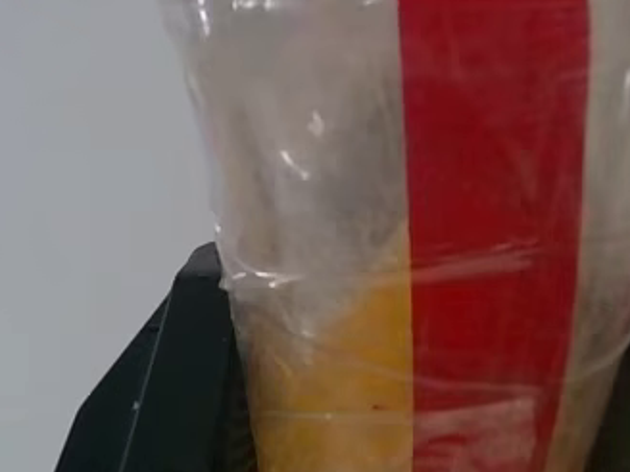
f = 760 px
From the viewpoint of this photo, the surface at (241, 317) is 0.07 metres away.
The distance from the camera to the surface at (166, 434) is 0.06 metres.
The depth of the surface at (527, 254) is 0.06 metres.
Measured from the camera, the surface at (546, 327) is 0.06 metres away.
Going straight from the surface at (241, 317) to the surface at (417, 419) covers 0.02 metres.
The surface at (383, 361) has a depth from the camera of 0.06 metres.
The 3D distance between the surface at (166, 434) and the surface at (383, 361) comes to 0.02 metres.
